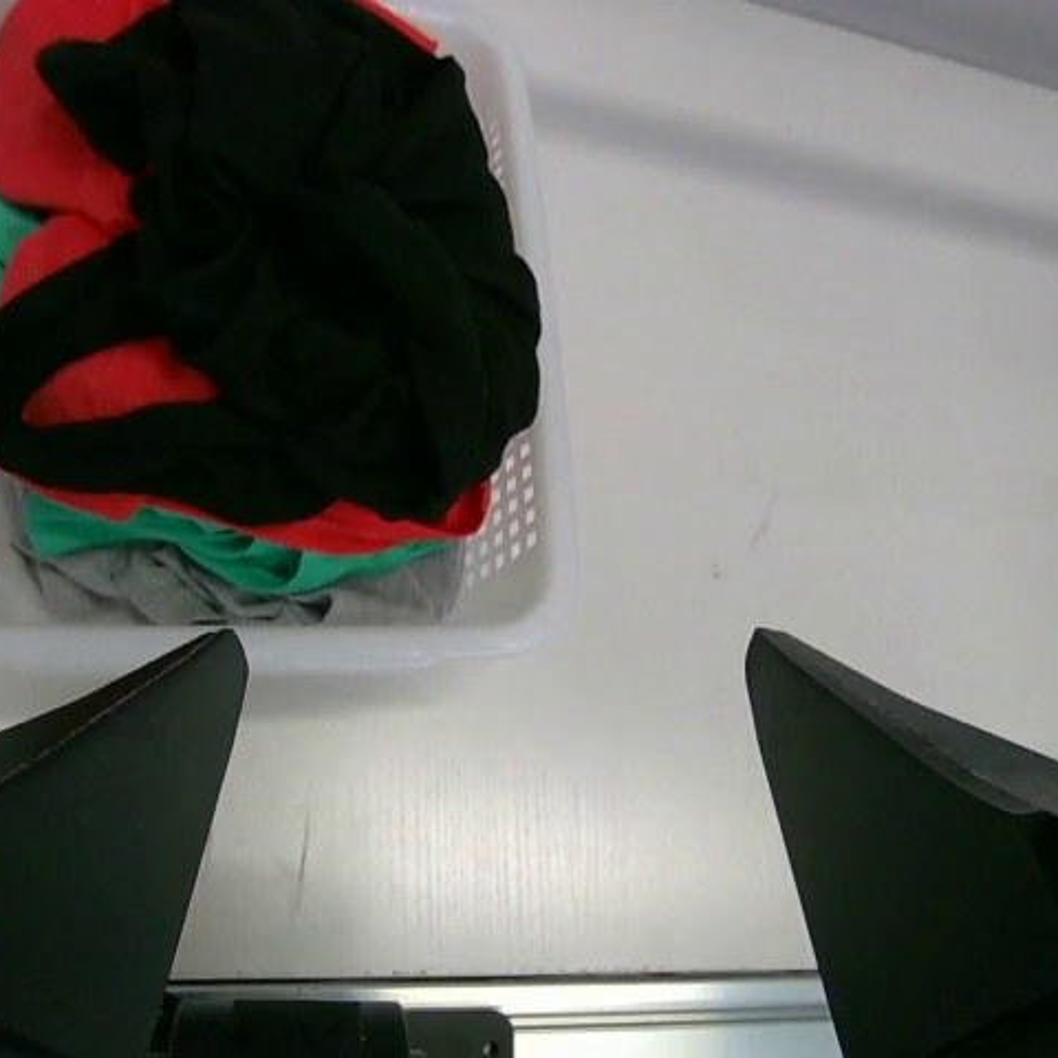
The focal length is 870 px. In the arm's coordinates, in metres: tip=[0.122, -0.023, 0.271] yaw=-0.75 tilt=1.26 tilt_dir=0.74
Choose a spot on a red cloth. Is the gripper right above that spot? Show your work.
Red cloth: pixel (45, 166)
Spot straight below the gripper: (359, 784)
Error right in the image ~ -0.143 m
Error up in the image ~ 0.217 m
Image right, in the arm's axes = (cos(yaw), sin(yaw)) = (cos(-0.75), sin(-0.75)) = (0.732, -0.682)
Image up, in the arm's axes = (-sin(yaw), cos(yaw)) = (0.682, 0.732)
Move = error right * image right + error up * image up = -0.143 * (0.732, -0.682) + 0.217 * (0.682, 0.732) = (0.043, 0.256) m
New position = tip + move = (0.122, -0.023) + (0.043, 0.256) = (0.165, 0.233) m
Distance to move = sqrt(0.043**2 + 0.256**2) = 0.260 m
Lined up (within 0.02 m)? 0.260 >= 0.02, so no
